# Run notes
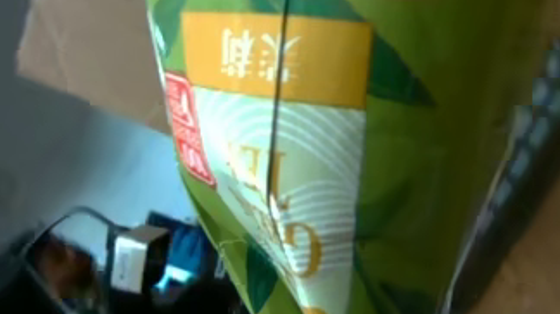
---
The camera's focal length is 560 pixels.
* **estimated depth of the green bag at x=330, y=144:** 2.5 inches
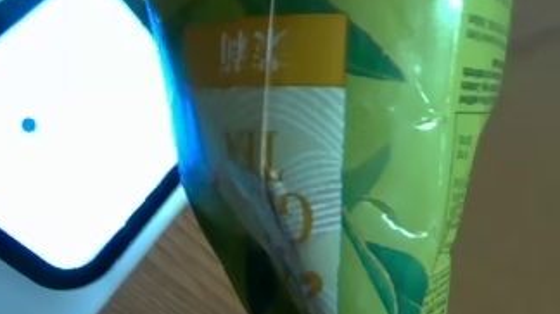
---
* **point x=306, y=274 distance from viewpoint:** 3.1 inches
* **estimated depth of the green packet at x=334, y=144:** 3.0 inches
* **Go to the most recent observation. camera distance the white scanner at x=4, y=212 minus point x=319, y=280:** 3.4 inches
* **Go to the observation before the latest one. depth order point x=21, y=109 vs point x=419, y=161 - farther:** Point x=21, y=109
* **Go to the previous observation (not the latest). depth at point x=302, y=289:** 2.7 inches
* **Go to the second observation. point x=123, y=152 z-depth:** 7.3 inches
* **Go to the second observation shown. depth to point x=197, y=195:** 3.6 inches
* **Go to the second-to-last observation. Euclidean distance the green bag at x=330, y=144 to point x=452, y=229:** 0.7 inches
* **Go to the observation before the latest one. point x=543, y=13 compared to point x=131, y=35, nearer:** Point x=543, y=13
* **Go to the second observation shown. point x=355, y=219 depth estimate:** 3.0 inches
